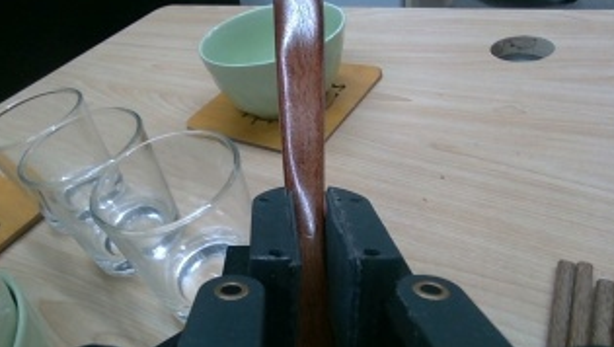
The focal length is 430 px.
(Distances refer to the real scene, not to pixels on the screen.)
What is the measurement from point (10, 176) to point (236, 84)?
6.70 inches

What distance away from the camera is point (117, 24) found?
1.491 metres

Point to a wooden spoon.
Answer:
(303, 100)

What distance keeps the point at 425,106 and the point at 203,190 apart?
198 millimetres

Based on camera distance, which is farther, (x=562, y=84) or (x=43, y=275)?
(x=562, y=84)

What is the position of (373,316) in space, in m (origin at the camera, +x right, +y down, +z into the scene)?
(0.011, 0.025, 0.074)

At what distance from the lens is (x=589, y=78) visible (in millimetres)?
343

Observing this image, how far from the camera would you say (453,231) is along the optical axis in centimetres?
25.1

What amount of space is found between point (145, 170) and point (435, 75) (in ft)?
0.889

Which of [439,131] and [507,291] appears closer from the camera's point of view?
[507,291]

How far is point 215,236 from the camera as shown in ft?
0.599

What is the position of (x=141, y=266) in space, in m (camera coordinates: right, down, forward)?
(-0.076, 0.043, 0.187)

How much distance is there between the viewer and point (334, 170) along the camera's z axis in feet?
1.012

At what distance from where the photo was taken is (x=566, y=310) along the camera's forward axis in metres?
0.198

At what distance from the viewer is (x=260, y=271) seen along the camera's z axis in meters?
0.071

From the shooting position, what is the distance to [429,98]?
359 millimetres

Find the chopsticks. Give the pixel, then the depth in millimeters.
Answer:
[611,314], 194 millimeters

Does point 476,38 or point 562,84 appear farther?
point 476,38

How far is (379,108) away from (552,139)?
0.126 metres
